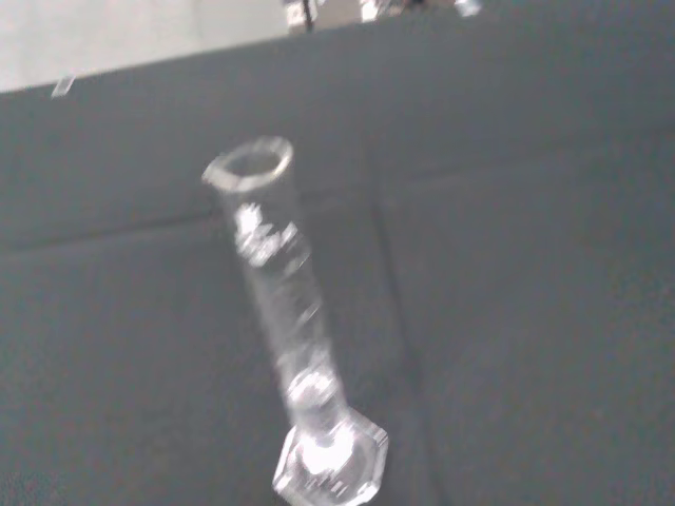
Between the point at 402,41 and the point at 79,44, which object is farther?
the point at 79,44

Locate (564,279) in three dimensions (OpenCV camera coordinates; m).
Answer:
(0.153, 0.018, 0.441)

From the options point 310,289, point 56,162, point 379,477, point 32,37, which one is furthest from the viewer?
point 32,37

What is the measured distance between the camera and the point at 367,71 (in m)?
0.710

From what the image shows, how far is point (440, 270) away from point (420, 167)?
131 millimetres

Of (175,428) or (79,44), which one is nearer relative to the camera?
(175,428)

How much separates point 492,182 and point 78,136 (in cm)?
44.1

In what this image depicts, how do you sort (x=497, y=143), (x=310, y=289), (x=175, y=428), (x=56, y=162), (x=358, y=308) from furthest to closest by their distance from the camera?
1. (x=56, y=162)
2. (x=497, y=143)
3. (x=358, y=308)
4. (x=175, y=428)
5. (x=310, y=289)

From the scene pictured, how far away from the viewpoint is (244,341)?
0.441 meters

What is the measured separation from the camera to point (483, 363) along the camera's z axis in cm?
39.9

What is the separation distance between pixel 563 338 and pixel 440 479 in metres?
0.123

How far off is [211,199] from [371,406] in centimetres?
26.7

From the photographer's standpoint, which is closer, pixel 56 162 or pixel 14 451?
pixel 14 451

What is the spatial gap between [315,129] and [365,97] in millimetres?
71

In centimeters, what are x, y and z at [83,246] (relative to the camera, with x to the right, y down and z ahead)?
(-21.6, -0.7, 54.7)

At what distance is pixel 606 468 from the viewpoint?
340 millimetres

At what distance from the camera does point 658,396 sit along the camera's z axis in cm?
36.6

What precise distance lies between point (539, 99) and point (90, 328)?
1.456 feet

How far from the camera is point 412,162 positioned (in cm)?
56.9

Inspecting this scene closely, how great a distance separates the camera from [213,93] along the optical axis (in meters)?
0.724

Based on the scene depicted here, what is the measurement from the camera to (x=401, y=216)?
0.516 metres

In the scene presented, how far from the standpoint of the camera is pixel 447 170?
0.552m

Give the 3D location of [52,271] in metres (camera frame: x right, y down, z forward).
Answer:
(-0.234, 0.014, 0.528)
